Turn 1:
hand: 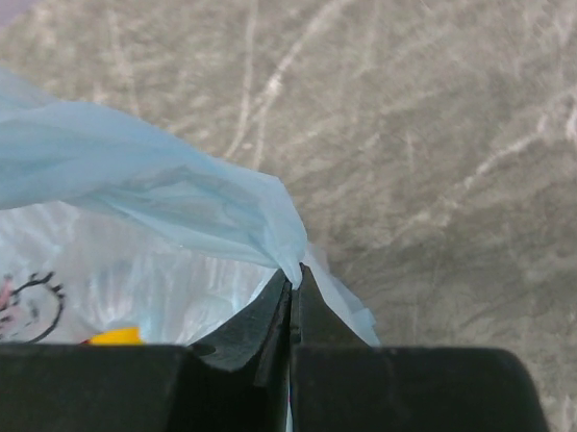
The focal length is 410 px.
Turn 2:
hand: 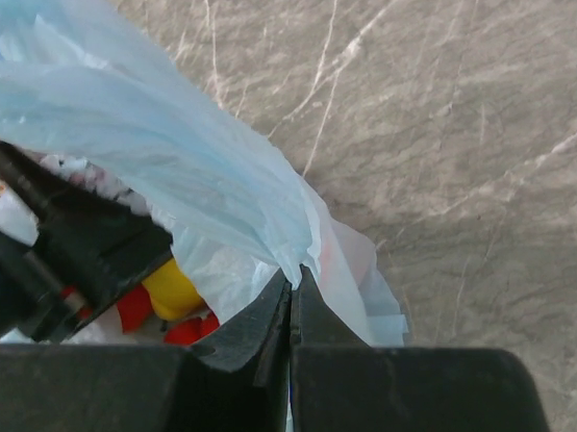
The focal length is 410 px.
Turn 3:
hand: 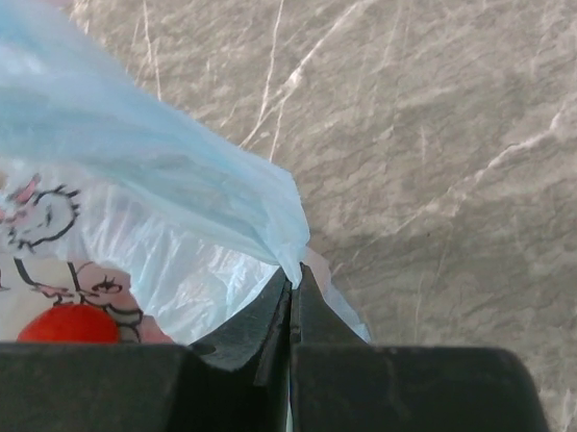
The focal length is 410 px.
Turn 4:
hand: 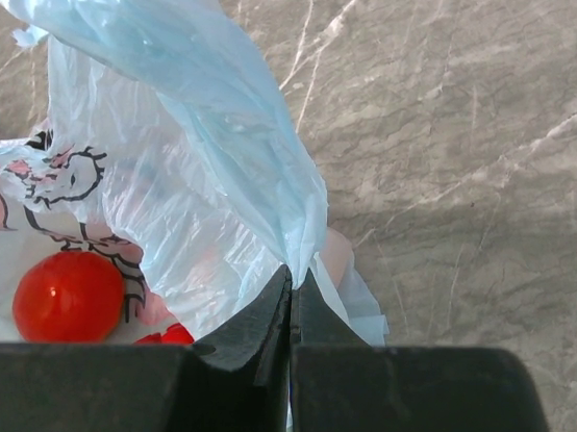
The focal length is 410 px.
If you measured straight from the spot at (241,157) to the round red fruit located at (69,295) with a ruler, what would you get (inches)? Approx. 8.8 in.
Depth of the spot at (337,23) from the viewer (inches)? Approx. 12.6 in.
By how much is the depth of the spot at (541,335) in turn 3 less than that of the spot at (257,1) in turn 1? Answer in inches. 6.1 in.
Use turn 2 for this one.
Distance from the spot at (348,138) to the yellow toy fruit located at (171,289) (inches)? Approx. 6.7 in.
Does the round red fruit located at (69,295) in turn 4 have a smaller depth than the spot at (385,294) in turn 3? No.
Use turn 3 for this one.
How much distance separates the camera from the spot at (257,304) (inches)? Approx. 4.1 in.
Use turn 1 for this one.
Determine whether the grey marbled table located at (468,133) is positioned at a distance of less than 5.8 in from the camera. No.
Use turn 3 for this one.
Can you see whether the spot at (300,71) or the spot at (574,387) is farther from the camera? The spot at (300,71).
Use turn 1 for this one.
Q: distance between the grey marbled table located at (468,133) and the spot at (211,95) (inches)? Approx. 8.8 in.
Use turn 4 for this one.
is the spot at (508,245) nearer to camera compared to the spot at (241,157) No.
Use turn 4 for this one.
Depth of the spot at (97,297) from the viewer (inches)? Approx. 12.7 in.
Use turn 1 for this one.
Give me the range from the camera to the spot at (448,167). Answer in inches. Approx. 10.2 in.
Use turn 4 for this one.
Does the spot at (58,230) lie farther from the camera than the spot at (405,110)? Yes.
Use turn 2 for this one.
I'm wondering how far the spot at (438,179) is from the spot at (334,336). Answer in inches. Approx. 8.4 in.
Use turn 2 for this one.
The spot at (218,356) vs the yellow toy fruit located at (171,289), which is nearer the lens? The spot at (218,356).
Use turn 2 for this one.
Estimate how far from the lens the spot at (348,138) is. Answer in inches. Approx. 12.5 in.
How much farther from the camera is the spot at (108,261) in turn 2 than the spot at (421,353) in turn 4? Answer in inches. 7.3 in.
